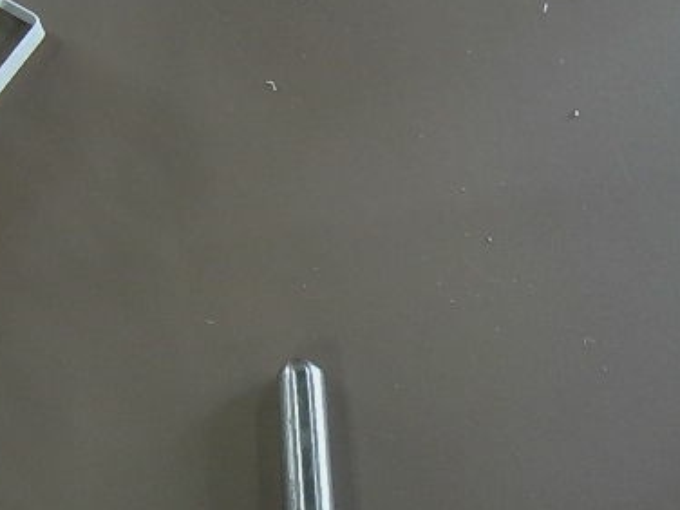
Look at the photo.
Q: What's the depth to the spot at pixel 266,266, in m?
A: Seen from the camera, the spot at pixel 266,266 lies at a depth of 0.442m.
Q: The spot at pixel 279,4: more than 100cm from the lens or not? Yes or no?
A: no
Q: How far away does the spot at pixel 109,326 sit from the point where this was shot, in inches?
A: From the lens, the spot at pixel 109,326 is about 16.7in away.
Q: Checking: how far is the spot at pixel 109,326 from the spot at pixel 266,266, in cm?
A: The segment joining the spot at pixel 109,326 and the spot at pixel 266,266 has a length of 8.4cm.
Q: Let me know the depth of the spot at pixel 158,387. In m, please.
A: The spot at pixel 158,387 sits 0.419m from the camera.
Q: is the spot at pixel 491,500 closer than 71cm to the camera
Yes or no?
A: yes
